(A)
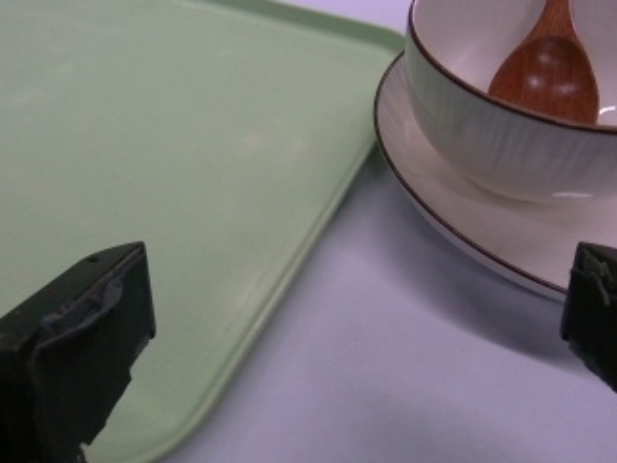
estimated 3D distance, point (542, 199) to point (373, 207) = 7.1 cm
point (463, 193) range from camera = 18.7 cm
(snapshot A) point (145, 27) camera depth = 28.8 cm
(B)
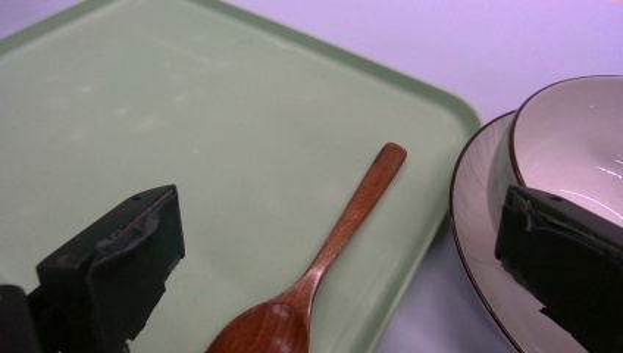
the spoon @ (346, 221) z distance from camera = 17.5 cm
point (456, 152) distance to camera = 21.0 cm
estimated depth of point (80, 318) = 5.6 cm
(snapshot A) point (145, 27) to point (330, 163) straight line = 18.2 cm
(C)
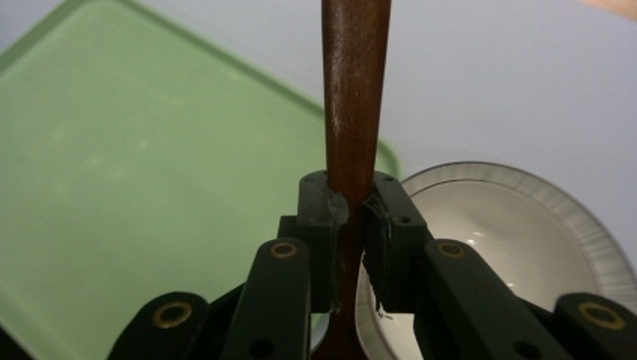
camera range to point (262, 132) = 28.0 cm
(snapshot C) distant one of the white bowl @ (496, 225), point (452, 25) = point (452, 25)
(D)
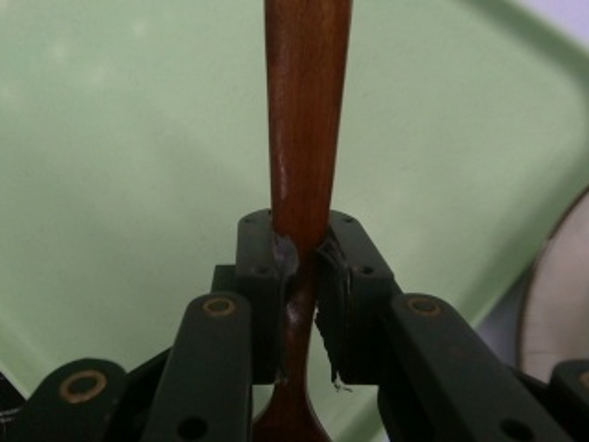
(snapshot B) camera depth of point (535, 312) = 15.1 cm
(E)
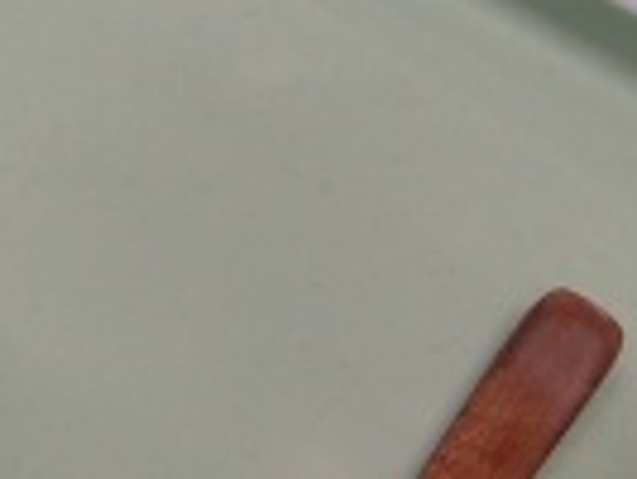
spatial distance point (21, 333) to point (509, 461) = 8.4 cm
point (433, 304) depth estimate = 18.8 cm
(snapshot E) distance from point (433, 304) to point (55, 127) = 7.9 cm
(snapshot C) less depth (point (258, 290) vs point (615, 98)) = point (258, 290)
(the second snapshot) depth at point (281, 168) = 20.5 cm
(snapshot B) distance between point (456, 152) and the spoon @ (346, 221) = 9.3 cm
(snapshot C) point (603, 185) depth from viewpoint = 25.7 cm
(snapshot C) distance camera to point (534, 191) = 20.3 cm
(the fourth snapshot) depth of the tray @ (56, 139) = 18.6 cm
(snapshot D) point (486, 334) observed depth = 17.4 cm
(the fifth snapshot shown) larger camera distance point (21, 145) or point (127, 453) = point (21, 145)
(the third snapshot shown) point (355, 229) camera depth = 9.6 cm
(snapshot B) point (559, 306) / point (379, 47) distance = 25.5 cm
